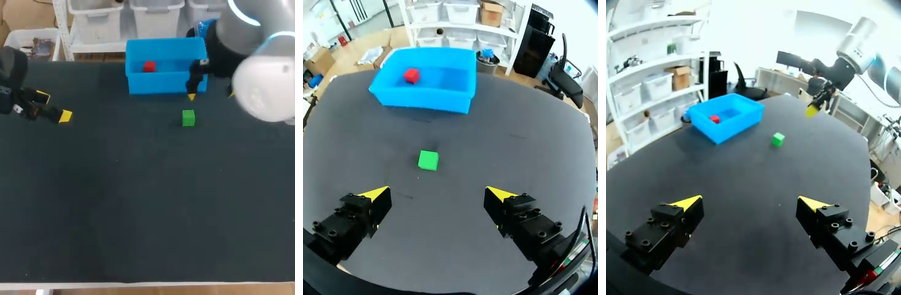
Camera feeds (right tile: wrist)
What margin of depth does the point at [787, 66] have over the point at [656, 192], in mm?

2566

Between the point at [808, 50] and the point at [843, 77], which is at greater depth?

point at [808, 50]

Next: the point at [841, 166] or the point at [807, 75], which is closer to the camera?

point at [841, 166]

Estimate how far from the lens the point at [685, 73] is. [mm]

1079

So how far is the point at [685, 73] from the point at [656, 192], in mm?

1334

If you measured straight from the point at [807, 75] to the point at [841, 166] with a ruler, what would you get, in mm?

2813

The point at [843, 77] from the point at [787, 66], distance, in mm?

3268

